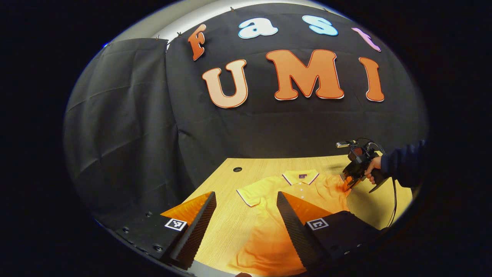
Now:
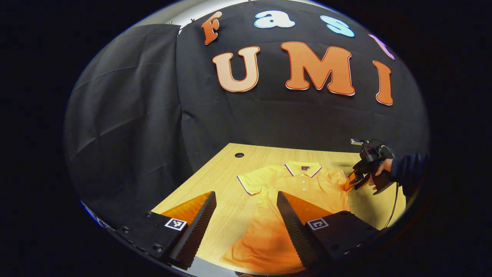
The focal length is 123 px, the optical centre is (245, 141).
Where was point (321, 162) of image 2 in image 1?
[318, 169]
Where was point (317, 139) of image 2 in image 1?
[312, 146]
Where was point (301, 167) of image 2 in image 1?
[298, 176]
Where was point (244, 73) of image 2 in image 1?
[234, 88]
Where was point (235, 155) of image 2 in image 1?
[233, 170]
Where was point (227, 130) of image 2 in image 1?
[223, 146]
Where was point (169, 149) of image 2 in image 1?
[170, 167]
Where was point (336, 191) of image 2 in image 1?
[334, 196]
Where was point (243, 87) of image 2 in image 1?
[234, 102]
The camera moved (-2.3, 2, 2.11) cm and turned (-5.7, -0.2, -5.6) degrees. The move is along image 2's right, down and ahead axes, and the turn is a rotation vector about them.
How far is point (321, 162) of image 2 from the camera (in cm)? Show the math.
In image 1: (318, 169)
Lens distortion: too large to triangulate
Depth ≈ 55.5 cm
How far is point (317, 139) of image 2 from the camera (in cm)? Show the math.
In image 1: (312, 146)
Lens distortion: too large to triangulate
Depth ≈ 61.6 cm
